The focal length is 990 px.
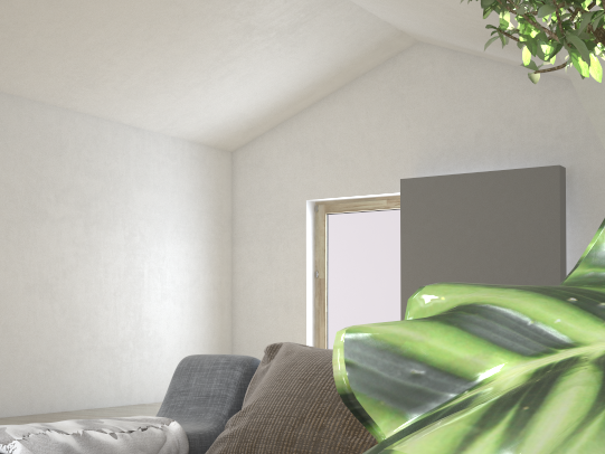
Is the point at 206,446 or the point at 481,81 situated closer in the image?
the point at 206,446

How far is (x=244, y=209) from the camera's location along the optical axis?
1128cm

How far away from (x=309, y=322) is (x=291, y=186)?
1.51 metres

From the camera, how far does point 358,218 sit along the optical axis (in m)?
10.7

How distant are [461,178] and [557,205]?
38.9 inches

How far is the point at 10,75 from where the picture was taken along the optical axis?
8.37 m

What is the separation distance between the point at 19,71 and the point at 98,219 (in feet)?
5.62

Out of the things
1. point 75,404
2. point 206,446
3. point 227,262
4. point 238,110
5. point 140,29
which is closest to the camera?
point 206,446

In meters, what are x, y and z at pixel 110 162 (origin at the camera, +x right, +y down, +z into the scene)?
(-1.86, -0.61, 9.67)

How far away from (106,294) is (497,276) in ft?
12.2

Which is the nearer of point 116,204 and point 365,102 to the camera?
point 116,204

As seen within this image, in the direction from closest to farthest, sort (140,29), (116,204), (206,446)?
(206,446) → (140,29) → (116,204)

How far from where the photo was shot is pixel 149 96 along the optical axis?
9524mm

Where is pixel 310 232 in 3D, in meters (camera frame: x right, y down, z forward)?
(0.09, 0.06, 10.91)

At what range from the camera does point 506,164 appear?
31.9ft

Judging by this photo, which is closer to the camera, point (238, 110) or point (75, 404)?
point (75, 404)

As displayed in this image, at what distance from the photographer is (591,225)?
922 cm

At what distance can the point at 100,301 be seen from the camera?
30.9ft

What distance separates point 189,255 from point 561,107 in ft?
13.4

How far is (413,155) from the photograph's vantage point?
33.6 ft

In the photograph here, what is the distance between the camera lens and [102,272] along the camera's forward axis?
947cm

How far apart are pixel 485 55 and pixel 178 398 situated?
8.01m

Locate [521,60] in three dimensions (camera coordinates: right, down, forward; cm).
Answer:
(201, -151, 924)
